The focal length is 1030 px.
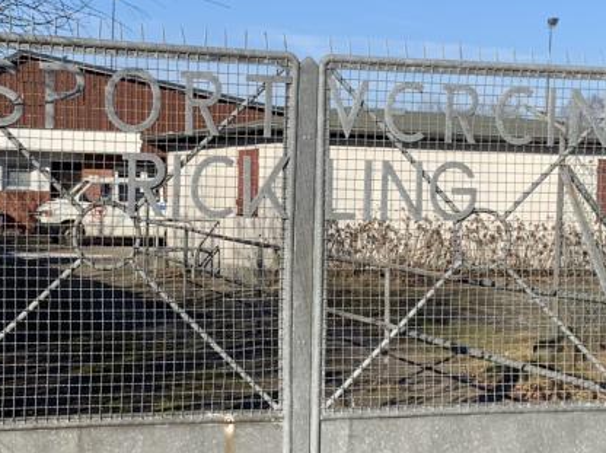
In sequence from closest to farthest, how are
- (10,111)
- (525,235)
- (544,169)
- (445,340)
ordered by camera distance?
(10,111), (544,169), (525,235), (445,340)

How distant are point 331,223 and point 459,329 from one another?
20.9 ft

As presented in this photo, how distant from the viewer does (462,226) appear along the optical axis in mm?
6733

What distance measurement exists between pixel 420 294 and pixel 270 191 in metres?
8.58

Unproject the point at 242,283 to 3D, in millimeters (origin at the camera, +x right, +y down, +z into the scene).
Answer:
(-508, 478, 8662)

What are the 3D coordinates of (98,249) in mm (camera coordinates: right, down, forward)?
(-1133, 129, 5686)

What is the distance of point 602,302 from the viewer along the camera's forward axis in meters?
6.72

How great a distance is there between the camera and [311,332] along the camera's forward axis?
5.61 m

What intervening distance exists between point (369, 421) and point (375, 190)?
128 cm

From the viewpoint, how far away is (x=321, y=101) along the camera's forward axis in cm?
560

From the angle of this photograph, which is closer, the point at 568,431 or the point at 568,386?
the point at 568,431

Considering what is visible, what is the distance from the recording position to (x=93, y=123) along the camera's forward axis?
5.32 m

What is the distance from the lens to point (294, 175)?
558 centimetres

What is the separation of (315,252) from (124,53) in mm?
1462

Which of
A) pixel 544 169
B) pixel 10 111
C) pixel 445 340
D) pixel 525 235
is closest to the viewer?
pixel 10 111

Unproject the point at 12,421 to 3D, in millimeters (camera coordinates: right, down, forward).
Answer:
(-1480, 994, 5204)

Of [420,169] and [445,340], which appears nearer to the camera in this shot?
[420,169]

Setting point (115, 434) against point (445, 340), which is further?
point (445, 340)

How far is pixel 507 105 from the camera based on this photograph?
19.3 feet

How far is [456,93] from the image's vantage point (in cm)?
580

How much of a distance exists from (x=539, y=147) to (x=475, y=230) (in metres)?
0.85

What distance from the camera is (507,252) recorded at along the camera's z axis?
252 inches

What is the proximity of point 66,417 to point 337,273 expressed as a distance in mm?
3846
